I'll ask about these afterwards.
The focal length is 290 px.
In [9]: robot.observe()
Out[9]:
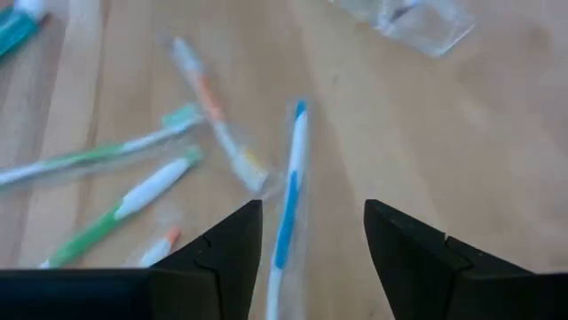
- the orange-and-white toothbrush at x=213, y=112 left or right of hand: left
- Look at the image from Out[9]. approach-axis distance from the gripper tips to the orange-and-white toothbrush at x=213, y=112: 135 mm
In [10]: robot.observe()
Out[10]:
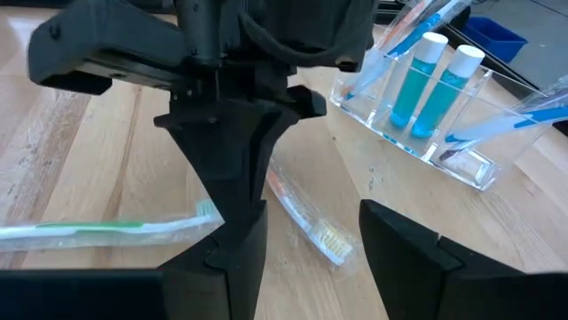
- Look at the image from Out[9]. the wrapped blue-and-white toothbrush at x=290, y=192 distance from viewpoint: 195 mm
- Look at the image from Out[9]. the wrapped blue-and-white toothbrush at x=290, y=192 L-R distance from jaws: left 7 mm
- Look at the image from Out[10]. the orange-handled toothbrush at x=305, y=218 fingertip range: 114 mm
